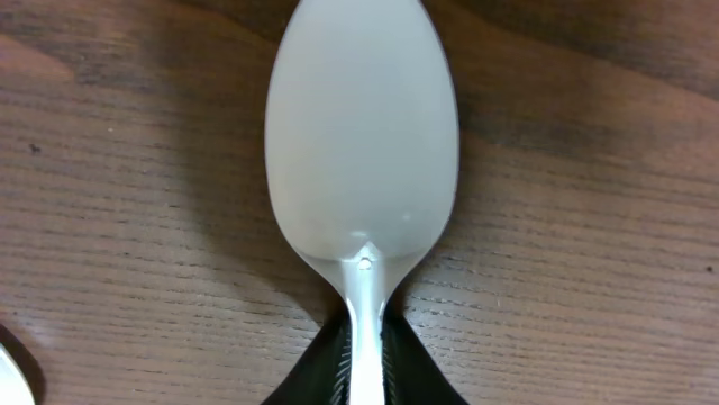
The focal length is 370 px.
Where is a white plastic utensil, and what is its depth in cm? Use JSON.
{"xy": [363, 140], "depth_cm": 6.9}
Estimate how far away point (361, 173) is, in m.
0.071
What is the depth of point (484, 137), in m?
0.073
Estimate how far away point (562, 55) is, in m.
0.066
